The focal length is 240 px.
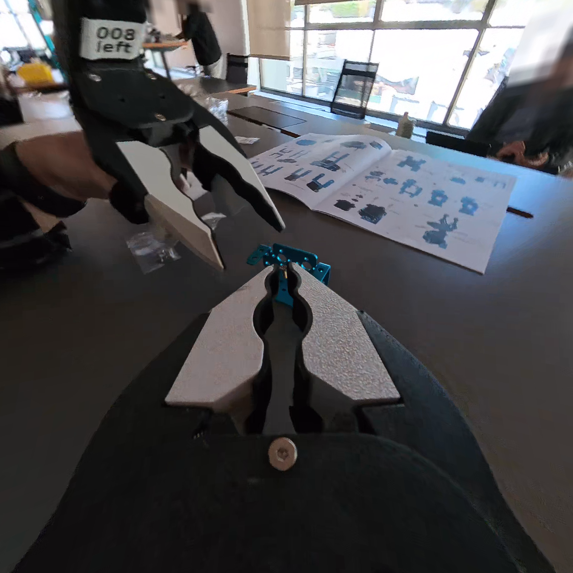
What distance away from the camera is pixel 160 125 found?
17.1 centimetres

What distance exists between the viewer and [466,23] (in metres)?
2.352

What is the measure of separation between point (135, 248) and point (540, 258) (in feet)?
1.465

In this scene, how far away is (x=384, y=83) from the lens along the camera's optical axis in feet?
10.396

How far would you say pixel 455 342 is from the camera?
0.192m

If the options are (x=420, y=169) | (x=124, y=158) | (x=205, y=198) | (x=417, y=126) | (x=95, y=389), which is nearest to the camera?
(x=124, y=158)

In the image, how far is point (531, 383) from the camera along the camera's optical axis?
169 millimetres

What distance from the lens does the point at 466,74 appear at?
2521 millimetres

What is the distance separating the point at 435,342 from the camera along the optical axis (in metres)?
0.192

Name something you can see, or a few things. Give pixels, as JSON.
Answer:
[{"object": "small clear plastic bag", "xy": [152, 248]}, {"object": "bracket assembly", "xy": [291, 259]}]

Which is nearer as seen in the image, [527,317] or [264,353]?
[264,353]

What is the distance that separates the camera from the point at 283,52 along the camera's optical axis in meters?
3.911

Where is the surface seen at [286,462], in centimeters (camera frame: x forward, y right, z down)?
(5.2, 0.0, 3.8)

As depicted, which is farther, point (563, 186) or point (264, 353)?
point (563, 186)

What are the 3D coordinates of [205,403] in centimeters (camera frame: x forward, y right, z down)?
(6.4, -2.1, 3.1)

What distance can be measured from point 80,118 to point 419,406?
23.0 centimetres

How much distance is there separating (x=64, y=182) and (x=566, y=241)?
519 mm

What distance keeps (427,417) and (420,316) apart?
17.0cm
